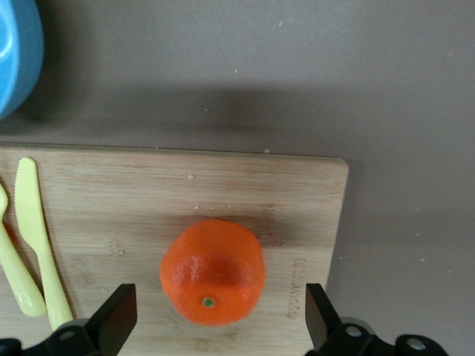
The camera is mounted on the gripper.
### In three-dimensional space, how far apart are the cutting board at pixel (117, 204) and the orange at pixel (211, 267)?
0.095 metres

### Quick check: the orange wider than 0.05 metres? Answer yes or no.
yes

### For the cutting board and the orange, which is farther from the camera?
the cutting board

